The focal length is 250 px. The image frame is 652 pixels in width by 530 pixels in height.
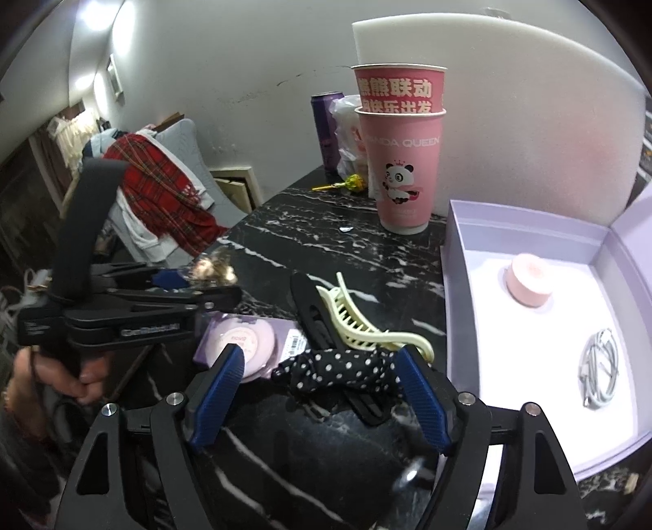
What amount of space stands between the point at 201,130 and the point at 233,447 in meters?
1.102

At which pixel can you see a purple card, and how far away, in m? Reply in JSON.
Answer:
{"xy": [248, 338], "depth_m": 0.171}

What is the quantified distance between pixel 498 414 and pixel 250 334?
0.520ft

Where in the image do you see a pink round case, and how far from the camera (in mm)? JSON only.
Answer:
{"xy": [529, 279], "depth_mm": 158}

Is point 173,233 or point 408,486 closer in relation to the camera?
point 408,486

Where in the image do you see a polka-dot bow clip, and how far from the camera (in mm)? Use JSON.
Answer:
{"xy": [338, 367], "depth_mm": 135}

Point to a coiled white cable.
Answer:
(600, 367)

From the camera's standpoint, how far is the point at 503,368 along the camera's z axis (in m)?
0.137

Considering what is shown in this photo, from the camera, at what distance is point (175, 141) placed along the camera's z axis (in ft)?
2.222

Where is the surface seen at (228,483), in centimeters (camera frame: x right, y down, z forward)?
(-6.2, 13.8, 11.8)

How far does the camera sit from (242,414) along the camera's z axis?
0.156 metres

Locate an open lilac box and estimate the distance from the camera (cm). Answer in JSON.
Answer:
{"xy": [460, 252], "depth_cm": 15.4}

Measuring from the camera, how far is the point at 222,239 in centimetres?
32.6

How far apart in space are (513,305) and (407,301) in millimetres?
99

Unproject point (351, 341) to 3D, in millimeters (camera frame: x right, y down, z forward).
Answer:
(20, 43, 168)

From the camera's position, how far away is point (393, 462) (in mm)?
118

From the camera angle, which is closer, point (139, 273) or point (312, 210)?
point (139, 273)

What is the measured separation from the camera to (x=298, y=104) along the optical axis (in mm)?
536

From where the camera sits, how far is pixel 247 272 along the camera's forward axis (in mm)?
265

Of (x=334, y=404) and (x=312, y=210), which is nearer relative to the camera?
(x=334, y=404)

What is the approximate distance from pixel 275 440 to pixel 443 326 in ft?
0.488

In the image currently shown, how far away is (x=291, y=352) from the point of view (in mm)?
170

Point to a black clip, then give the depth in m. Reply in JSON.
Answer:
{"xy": [310, 314], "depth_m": 0.169}
